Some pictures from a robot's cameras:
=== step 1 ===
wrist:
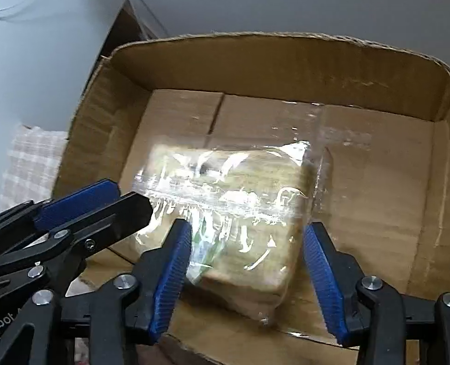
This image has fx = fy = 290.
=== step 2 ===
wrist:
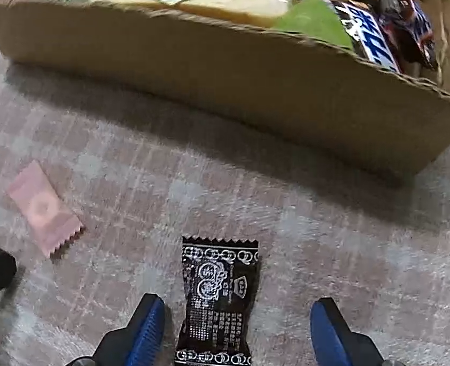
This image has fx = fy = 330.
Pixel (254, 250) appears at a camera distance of 11.9 centimetres.
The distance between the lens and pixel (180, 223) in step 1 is 11.7 centimetres.
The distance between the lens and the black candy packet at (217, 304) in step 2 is 11.1 centimetres.
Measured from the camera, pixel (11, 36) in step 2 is 14.1 centimetres away.
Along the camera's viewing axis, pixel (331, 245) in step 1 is 9.7 centimetres out.
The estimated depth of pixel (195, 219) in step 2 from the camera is 13.4 centimetres.
